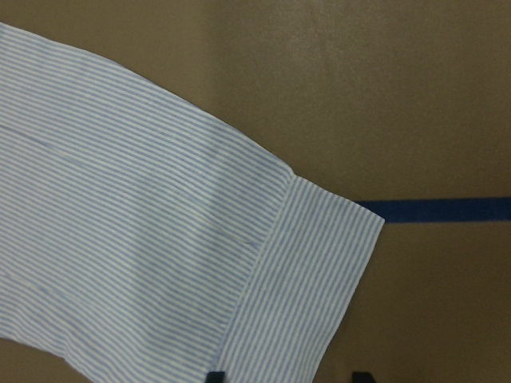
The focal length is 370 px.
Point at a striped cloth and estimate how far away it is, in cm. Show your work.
Pixel: (169, 254)
Edges: (75, 368), (200, 110)
Apparent size = sqrt((200 - 75)^2 + (368 - 110)^2) = 287 px
True size: about 13.7 cm
Distance from the camera = focal length * true size / apparent size = 370 * 13.7 / 287 = 17.7 cm
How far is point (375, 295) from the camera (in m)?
0.159
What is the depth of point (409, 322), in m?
0.157
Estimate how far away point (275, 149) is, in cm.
17.0
